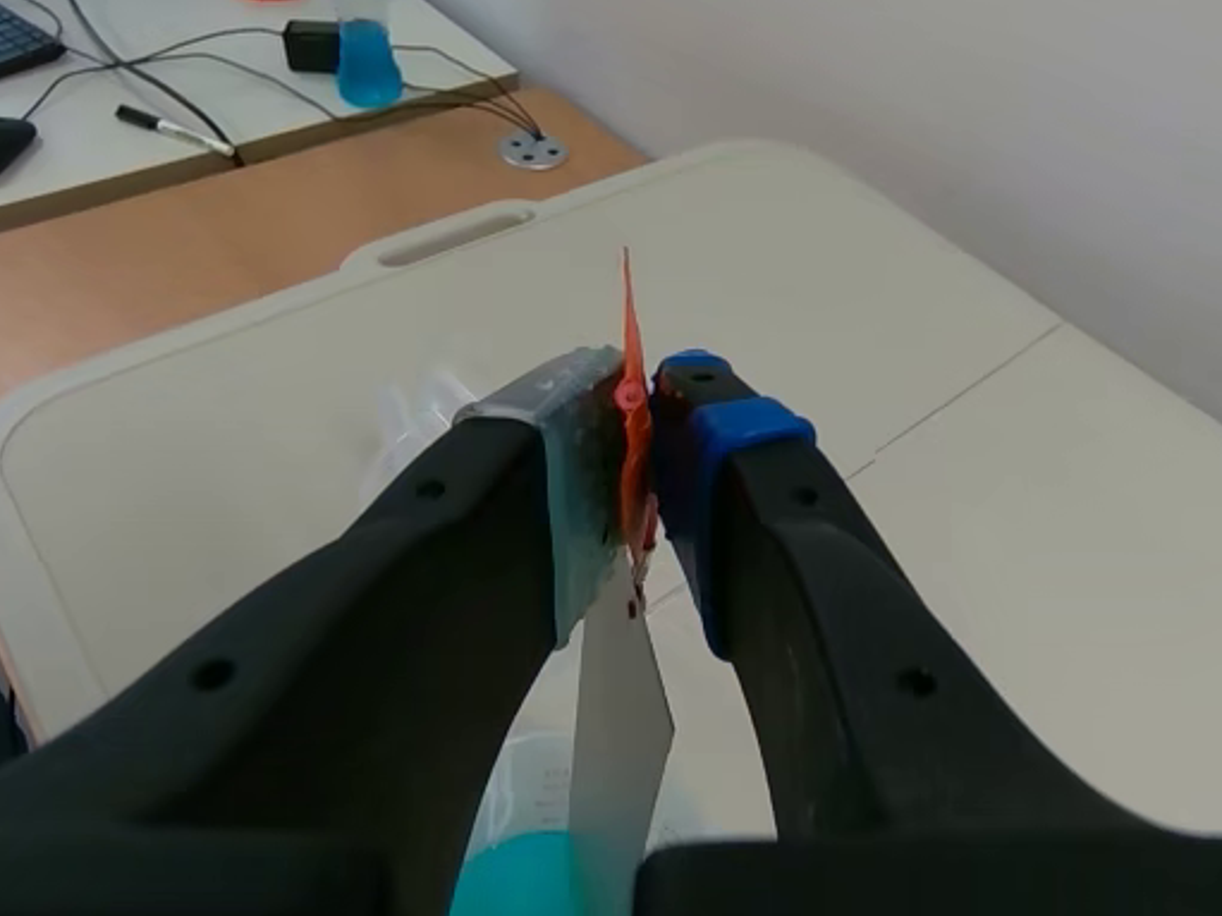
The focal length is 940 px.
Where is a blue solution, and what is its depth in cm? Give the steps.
Location: (369, 82)
Edge pixels: (369, 20), (369, 106)
Size in the image = 106 - 20 = 86 px
Actual size ≈ 9.2 cm
Depth = focal length · actual size / size in the image = 940 · 9.2 / 86 = 100.6 cm
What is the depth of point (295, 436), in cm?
44.3
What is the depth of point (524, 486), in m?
0.10
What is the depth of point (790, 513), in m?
0.09
